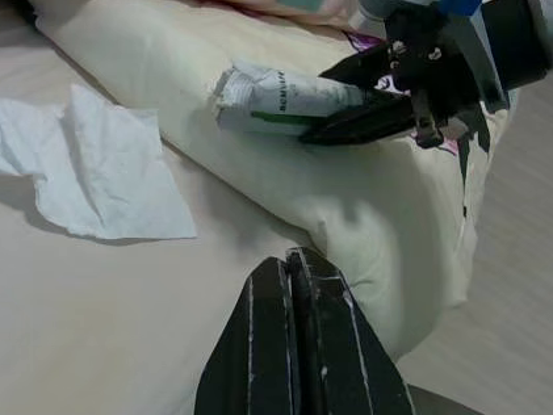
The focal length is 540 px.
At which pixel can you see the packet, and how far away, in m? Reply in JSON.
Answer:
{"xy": [283, 100], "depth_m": 0.306}

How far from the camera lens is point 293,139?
0.34m

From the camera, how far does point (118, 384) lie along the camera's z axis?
23.9 cm

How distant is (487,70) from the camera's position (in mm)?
256

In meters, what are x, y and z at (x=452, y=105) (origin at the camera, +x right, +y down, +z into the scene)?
(0.090, -0.052, 0.281)

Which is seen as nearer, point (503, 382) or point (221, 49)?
point (221, 49)

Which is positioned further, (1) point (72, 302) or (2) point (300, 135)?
(2) point (300, 135)

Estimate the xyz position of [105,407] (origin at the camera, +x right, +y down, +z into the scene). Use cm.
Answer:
(-7.5, 8.8, 23.1)

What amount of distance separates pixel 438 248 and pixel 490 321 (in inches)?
25.05

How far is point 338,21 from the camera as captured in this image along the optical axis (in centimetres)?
43.4

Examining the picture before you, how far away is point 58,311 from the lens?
0.809 ft

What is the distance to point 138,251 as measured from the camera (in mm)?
283

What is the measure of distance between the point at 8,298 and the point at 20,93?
0.15m

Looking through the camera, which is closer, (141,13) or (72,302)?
(72,302)

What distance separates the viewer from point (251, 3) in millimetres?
402

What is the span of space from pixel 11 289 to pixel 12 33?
20.8 cm

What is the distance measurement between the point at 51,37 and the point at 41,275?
0.19m

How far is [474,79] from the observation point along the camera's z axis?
0.863 ft
